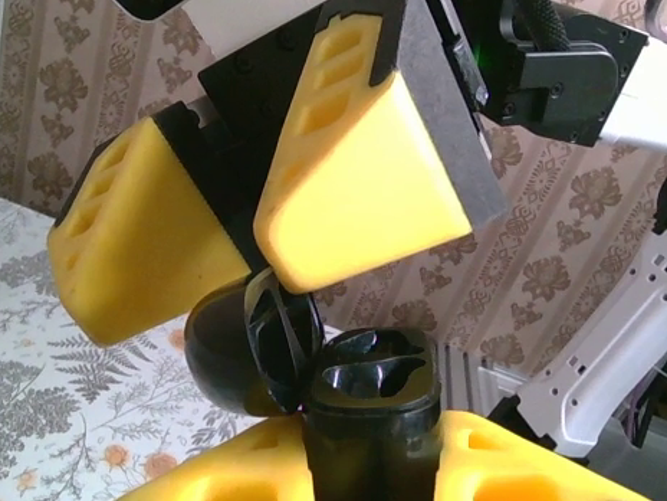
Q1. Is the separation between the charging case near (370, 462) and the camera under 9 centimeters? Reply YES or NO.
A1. YES.

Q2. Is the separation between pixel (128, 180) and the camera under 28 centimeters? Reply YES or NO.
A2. YES.

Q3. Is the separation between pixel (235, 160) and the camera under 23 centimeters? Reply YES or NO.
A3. YES.

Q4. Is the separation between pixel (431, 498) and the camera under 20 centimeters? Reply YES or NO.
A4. YES.

